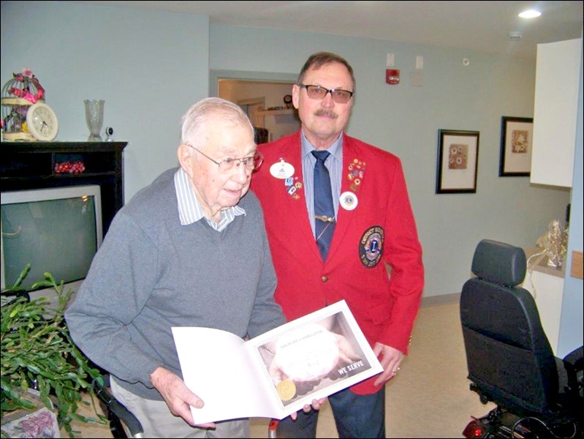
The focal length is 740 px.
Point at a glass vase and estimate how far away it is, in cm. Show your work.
Position in the image: (94, 118)
Opposite edges: (93, 99), (94, 141)
Size in pixels = √((94 − 93)² + (141 − 99)²) = 42 px
Real size ≈ 21.0 cm
Depth = focal length × real size / size in pixels = 740 × 21.0 / 42 = 370.0 cm
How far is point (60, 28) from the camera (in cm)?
369.6
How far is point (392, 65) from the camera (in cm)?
417.6
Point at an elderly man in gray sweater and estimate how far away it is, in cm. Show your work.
Position in the image: (180, 274)
Opposite edges: (145, 434), (232, 104)
Size in pixels = √((232 − 145)² + (434 − 104)²) = 341 px
Real size ≈ 79.2 cm
Depth = focal length × real size / size in pixels = 740 × 79.2 / 341 = 171.9 cm
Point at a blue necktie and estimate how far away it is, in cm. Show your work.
Position in the image: (322, 203)
Opposite edges: (321, 151), (325, 259)
Size in pixels = √((325 − 321)² + (259 − 151)²) = 108 px
Real size ≈ 30.0 cm
Depth = focal length × real size / size in pixels = 740 × 30.0 / 108 = 205.6 cm
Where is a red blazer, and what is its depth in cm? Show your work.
Position in the image: (349, 243)
Opposite edges: (290, 135), (404, 353)
Size in pixels = √((404 − 290)² + (353 − 135)²) = 246 px
Real size ≈ 67.3 cm
Depth = focal length × real size / size in pixels = 740 × 67.3 / 246 = 202.4 cm
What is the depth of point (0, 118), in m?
3.471
